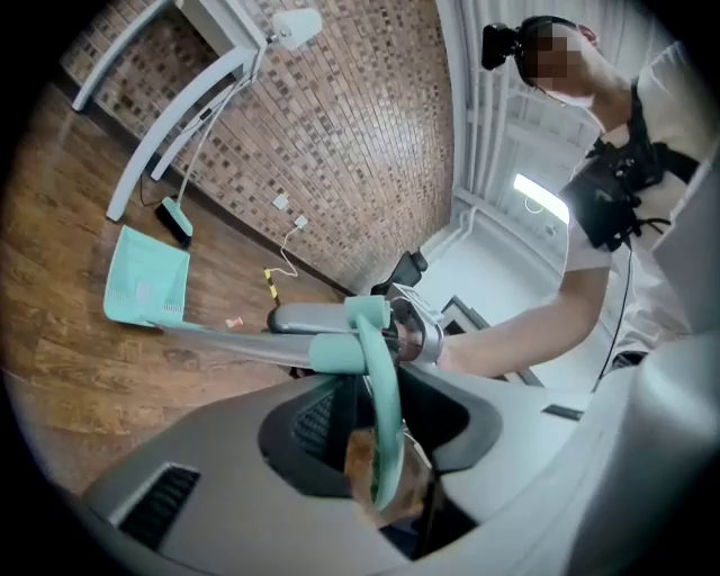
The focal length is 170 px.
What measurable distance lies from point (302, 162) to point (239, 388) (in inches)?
50.98

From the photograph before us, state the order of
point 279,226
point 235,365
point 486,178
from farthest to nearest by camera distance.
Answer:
point 486,178 → point 279,226 → point 235,365

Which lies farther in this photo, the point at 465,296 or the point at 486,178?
the point at 465,296

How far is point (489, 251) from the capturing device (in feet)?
7.974

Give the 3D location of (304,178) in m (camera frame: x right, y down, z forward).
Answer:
(-0.473, -0.764, 1.070)

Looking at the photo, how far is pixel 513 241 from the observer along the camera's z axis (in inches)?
75.11

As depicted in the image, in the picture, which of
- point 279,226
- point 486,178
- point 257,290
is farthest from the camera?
point 486,178

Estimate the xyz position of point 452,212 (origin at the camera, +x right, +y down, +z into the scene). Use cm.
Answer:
(145.2, -125.7, 267.5)

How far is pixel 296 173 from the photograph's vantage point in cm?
101.2

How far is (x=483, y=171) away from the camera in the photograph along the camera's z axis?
168.6cm

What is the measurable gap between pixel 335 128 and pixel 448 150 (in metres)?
1.440

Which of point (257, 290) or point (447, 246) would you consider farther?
point (447, 246)

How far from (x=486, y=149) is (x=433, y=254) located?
5.305 ft

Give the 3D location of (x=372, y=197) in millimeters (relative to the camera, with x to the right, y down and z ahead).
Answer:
(32, -849, 1562)

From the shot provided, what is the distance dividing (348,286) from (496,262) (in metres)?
2.373

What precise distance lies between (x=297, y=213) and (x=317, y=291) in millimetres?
755

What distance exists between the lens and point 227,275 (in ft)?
2.225

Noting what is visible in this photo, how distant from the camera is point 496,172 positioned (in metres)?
1.835

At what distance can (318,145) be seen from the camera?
3.122ft

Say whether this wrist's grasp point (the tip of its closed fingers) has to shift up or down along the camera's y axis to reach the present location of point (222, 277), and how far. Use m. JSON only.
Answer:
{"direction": "up", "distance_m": 0.083}

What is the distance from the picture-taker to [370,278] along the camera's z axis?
8.634 feet

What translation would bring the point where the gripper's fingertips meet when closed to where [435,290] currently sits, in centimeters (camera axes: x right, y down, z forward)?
(103.1, 5.8, 245.3)

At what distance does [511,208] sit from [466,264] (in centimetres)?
115.1

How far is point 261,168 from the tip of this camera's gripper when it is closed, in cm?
128.1

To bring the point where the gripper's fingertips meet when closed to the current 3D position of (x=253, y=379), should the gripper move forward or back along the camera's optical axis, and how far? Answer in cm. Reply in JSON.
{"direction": "forward", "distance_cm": 34.3}

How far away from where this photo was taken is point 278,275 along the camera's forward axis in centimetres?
116.1

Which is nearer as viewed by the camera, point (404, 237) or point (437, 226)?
point (404, 237)
